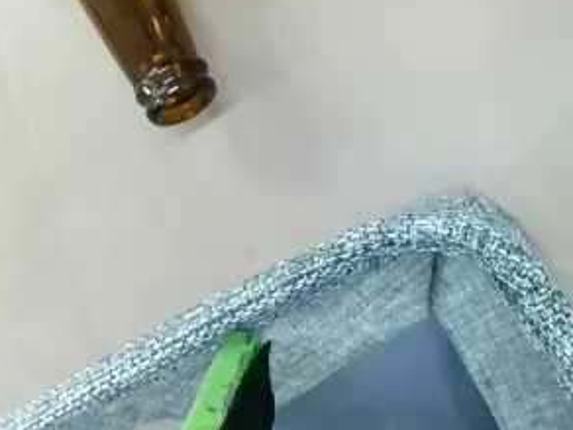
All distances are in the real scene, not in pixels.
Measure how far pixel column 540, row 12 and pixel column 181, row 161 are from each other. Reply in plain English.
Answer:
141 mm
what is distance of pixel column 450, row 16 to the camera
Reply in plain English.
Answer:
235 mm from the camera.
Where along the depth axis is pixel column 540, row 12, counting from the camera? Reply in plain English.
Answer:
Pixel column 540, row 12 sits about 225 mm away.
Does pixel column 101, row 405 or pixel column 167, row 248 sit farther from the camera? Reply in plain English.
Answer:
Pixel column 167, row 248 lies farther out.
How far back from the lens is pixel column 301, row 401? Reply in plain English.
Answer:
Around 246 mm.
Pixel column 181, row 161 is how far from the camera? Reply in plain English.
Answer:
Estimated at 267 mm.
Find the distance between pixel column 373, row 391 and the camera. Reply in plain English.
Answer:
236 mm.
